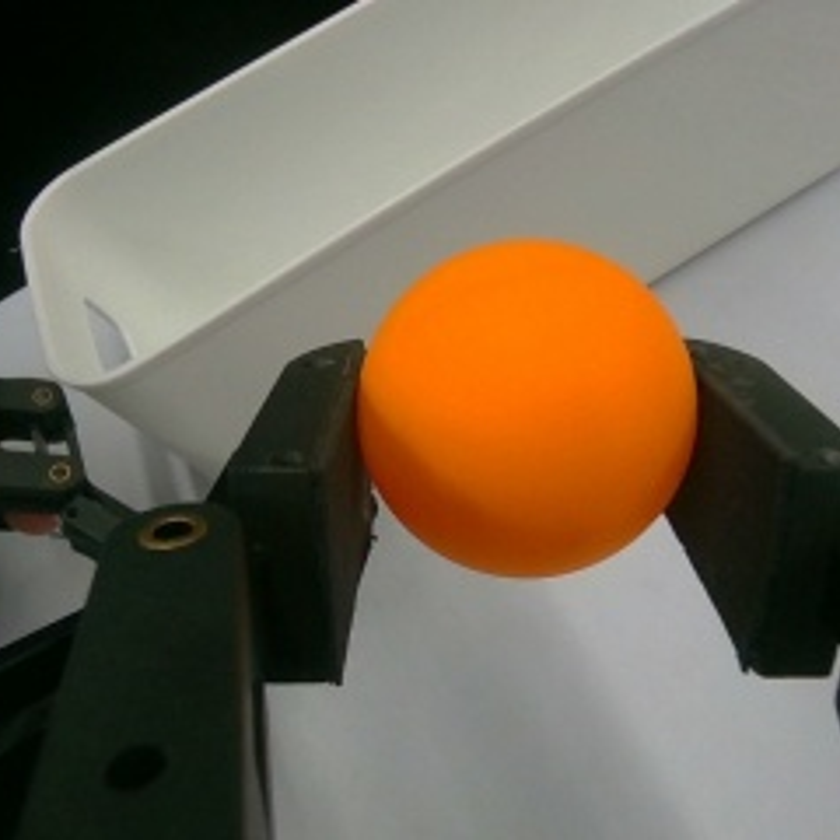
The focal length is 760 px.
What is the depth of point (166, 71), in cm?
77.5
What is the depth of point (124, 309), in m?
0.266
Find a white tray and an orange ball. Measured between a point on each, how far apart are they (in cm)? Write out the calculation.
White tray: at (607, 124), depth ≈ 20.6 cm
Orange ball: at (530, 390), depth ≈ 8.5 cm
Difference in the image plane ≈ 8.3 cm
Depth difference = 20.6 − 8.5 = 12.1 cm
Straight-line distance = √(difference in the image plane² + depth difference²) = √(8.3² + 12.1²) = 14.7 cm
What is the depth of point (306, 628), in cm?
8.0
